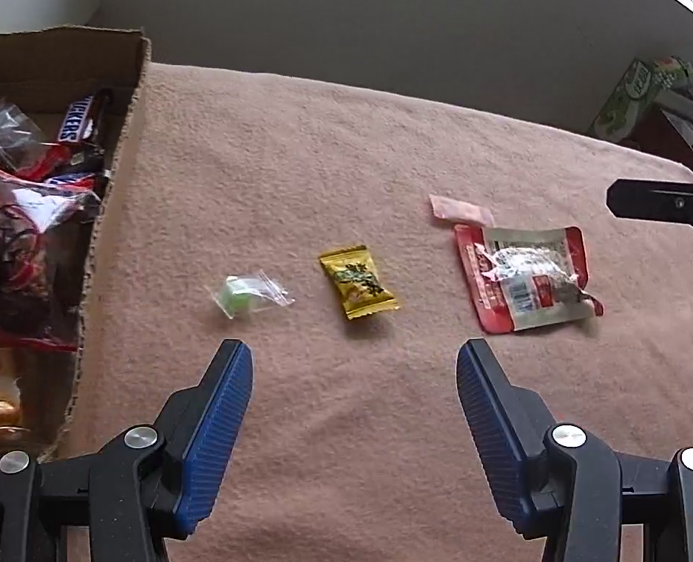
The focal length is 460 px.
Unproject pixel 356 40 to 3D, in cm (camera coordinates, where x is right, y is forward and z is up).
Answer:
(1.8, 74.0, 43.1)

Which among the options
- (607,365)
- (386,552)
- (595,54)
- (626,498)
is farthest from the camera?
(595,54)

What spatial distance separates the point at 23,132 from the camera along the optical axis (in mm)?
197

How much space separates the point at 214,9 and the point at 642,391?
0.786 meters

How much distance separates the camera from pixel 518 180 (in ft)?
1.141

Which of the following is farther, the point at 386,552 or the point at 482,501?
the point at 482,501

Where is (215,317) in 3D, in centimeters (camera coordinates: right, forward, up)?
(-6.3, 21.3, -1.9)

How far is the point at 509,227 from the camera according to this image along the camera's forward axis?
312 millimetres

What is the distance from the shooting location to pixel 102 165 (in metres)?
0.219

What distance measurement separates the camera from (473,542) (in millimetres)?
178

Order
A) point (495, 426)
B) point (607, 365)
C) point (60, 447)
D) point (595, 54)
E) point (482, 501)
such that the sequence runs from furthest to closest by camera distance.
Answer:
1. point (595, 54)
2. point (607, 365)
3. point (482, 501)
4. point (60, 447)
5. point (495, 426)

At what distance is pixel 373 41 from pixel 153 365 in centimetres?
74.3

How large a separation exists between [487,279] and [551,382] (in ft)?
0.248

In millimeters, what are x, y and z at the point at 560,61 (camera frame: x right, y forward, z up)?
(460, 813, 459)

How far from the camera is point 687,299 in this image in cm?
32.3

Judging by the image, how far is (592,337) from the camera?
0.268 meters

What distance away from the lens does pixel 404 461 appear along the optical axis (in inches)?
7.68

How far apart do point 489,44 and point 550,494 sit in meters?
0.894

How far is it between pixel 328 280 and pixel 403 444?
0.096 metres

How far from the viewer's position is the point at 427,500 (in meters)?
0.186

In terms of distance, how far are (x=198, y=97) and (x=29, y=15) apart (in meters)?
0.316

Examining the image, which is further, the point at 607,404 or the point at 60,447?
the point at 607,404

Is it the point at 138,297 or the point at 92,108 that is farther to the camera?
the point at 92,108
